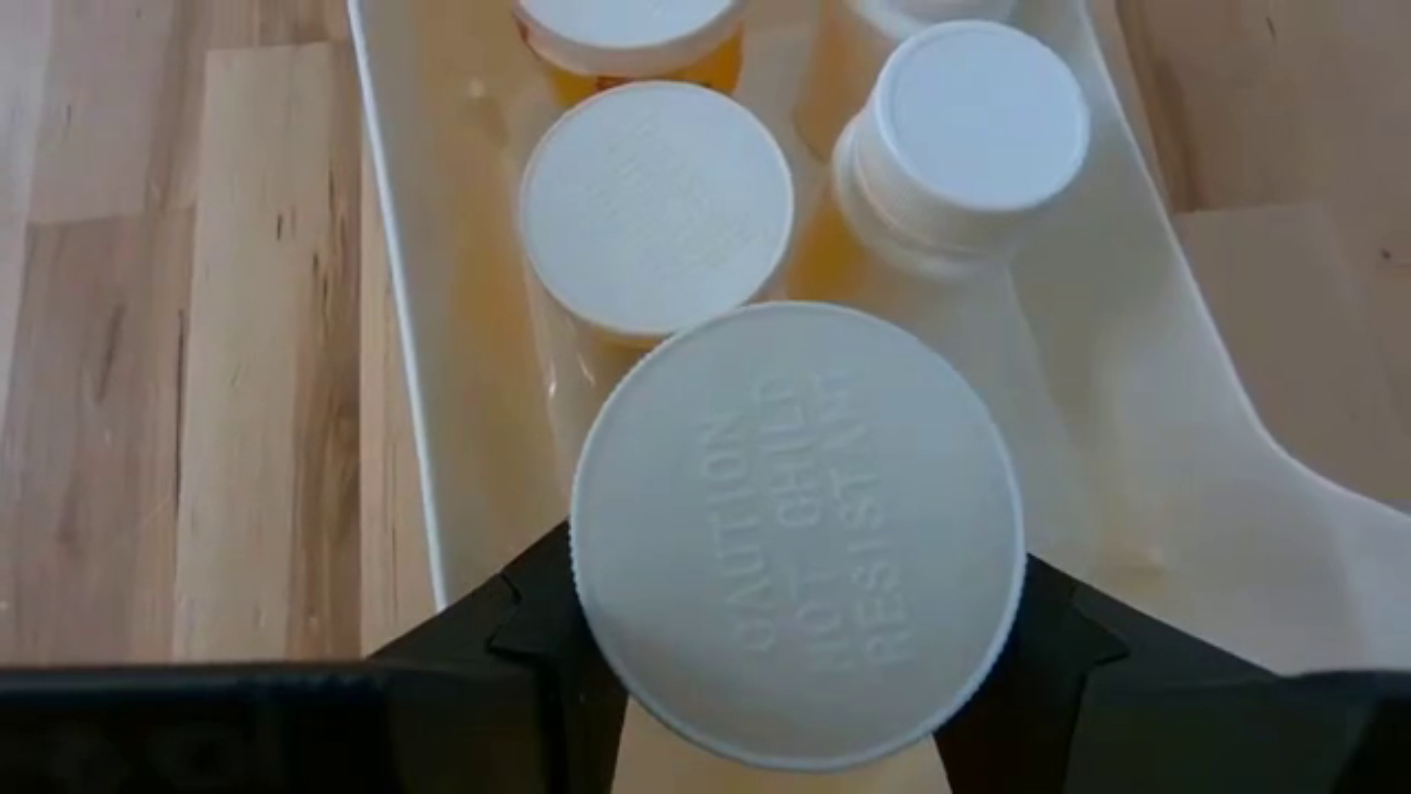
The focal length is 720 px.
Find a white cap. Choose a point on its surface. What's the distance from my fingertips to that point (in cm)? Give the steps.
Where the fingertips would meet: at (776, 526), depth ~ 11.0 cm
White cap: at (796, 530), depth ~ 7.6 cm
Ahead = object depth - fingertip depth = 7.6 - 11.0 = -3.4 cm
Right of the fingertips ~ -0.1 cm
Down from the fingertips ~ -0.5 cm
Distance = sqrt(ahead**2 + right**2 + down**2) = sqrt((-3.4)**2 + (-0.1)**2 + (-0.5)**2) = 3.4 cm
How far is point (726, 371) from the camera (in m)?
0.080
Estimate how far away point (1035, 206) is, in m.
0.116
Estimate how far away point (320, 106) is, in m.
0.204
